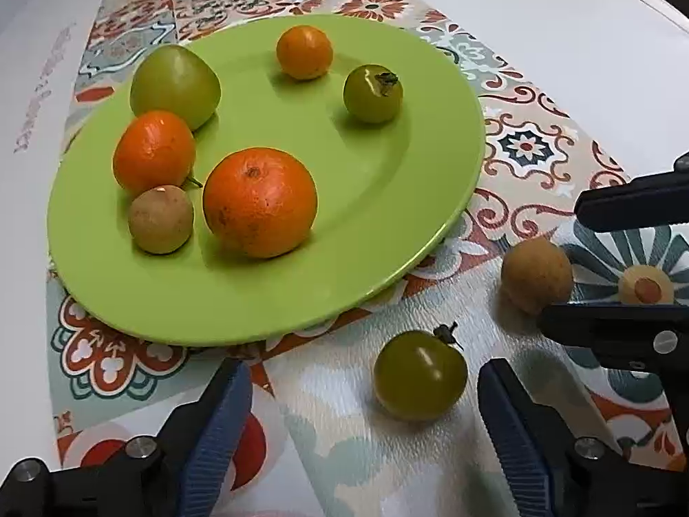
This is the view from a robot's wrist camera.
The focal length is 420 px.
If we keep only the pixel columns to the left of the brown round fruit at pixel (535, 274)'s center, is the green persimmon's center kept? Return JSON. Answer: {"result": "yes"}
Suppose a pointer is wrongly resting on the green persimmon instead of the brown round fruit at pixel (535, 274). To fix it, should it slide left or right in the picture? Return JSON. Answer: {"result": "right"}
